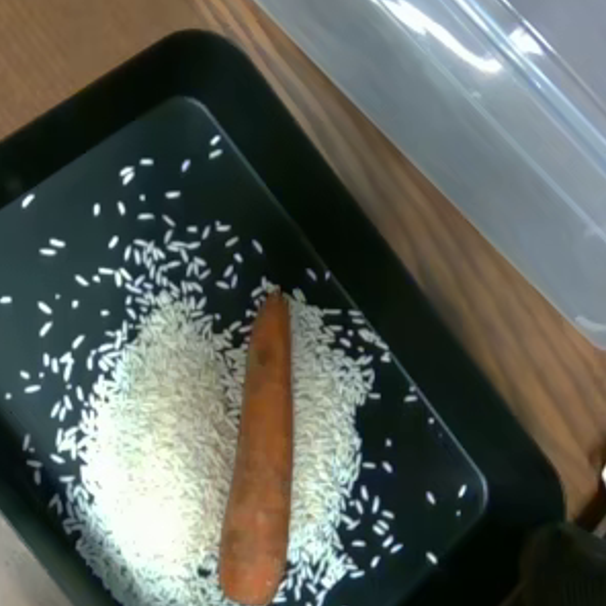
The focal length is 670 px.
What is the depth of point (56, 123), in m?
0.261
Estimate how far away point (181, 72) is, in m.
0.292
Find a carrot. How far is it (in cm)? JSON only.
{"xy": [256, 516], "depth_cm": 26.4}
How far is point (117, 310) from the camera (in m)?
0.288
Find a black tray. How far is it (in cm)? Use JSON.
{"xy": [185, 103], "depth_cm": 30.6}
